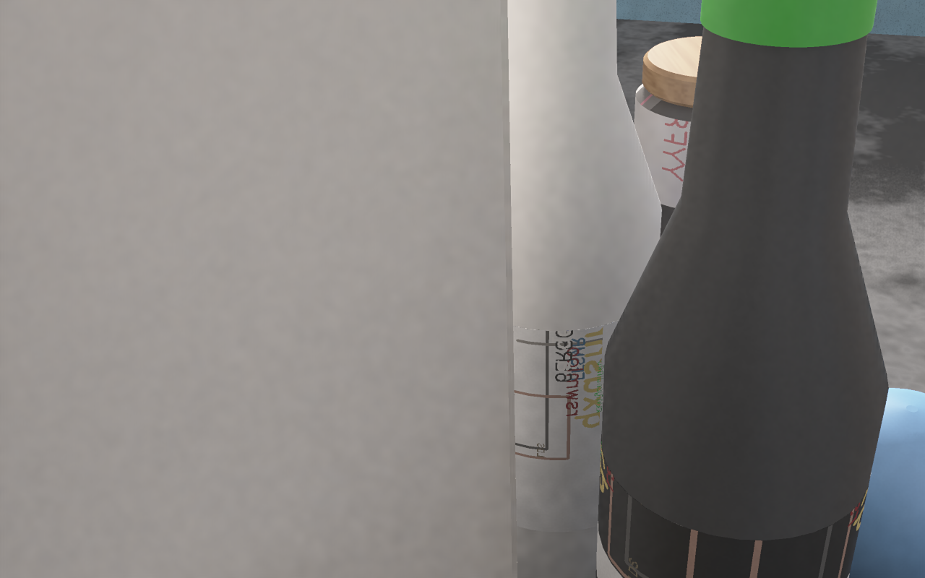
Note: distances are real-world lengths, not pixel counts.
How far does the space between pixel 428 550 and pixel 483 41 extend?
118mm

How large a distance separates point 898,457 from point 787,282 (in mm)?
148

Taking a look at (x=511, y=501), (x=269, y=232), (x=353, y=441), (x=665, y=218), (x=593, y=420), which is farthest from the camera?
(x=665, y=218)

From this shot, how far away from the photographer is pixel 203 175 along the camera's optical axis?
0.165m

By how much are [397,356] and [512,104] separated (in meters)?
0.089

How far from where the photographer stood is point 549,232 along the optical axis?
26.8 cm

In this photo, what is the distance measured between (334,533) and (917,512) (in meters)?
0.186

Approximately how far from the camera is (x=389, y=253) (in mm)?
194

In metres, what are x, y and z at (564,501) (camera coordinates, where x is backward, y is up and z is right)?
(-0.312, -0.065, 0.031)

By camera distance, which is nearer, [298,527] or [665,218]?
[298,527]

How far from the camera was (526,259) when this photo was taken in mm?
271

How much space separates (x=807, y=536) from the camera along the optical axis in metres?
0.212

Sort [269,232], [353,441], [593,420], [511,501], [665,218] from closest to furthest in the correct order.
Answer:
[269,232], [353,441], [511,501], [593,420], [665,218]

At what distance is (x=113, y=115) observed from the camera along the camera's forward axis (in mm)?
153

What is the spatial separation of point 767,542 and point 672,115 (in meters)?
0.304

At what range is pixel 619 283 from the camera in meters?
0.278

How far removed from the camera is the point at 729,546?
21.3 cm

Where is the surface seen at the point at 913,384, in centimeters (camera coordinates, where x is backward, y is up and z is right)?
(-44.2, -4.1, 19.4)

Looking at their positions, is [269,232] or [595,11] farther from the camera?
[595,11]

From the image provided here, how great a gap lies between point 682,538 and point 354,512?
70 mm

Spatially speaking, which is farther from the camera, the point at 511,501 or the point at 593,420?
the point at 593,420

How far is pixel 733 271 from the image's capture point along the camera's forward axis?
7.65 inches

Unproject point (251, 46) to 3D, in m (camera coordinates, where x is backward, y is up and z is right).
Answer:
(-0.161, 0.038, -0.033)
